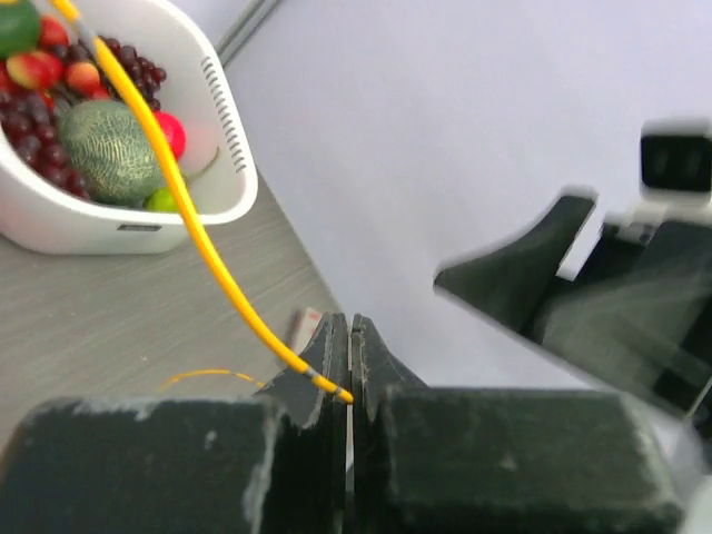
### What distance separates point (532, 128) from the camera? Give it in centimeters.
62.8

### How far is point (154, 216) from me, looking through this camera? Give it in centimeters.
44.2

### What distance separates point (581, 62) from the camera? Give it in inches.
22.7

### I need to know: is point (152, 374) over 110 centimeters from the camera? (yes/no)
no

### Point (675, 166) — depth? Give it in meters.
0.247

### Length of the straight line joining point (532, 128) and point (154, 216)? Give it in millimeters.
518

